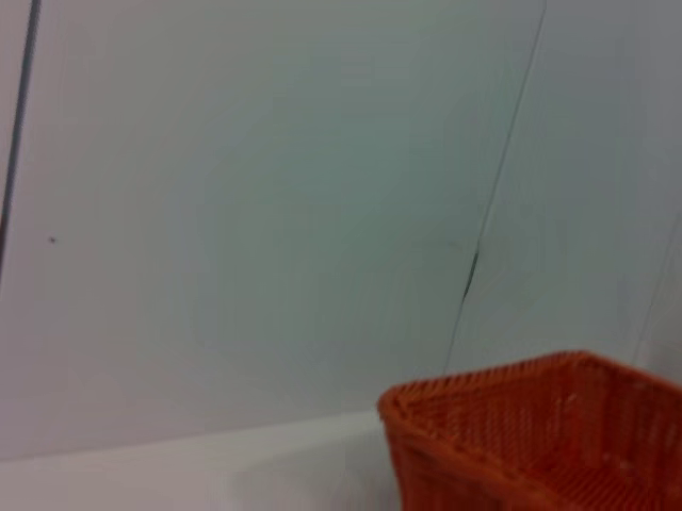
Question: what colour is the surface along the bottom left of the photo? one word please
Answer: white

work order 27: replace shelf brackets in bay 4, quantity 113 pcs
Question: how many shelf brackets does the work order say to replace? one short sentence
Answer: it says to replace 113 pcs.

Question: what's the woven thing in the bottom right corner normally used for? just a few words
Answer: holding or carrying things

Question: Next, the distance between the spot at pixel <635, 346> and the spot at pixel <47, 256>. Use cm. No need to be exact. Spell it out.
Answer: eighty-three centimetres

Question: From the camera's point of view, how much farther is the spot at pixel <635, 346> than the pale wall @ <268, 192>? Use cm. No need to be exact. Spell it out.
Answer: forty-six centimetres

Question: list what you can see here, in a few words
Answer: an orange-red basket, pale wall panels, a white surface

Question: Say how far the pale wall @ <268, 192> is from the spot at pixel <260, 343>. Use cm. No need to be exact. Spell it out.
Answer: thirteen centimetres

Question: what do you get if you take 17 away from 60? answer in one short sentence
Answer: 60 minus 17 is 43.

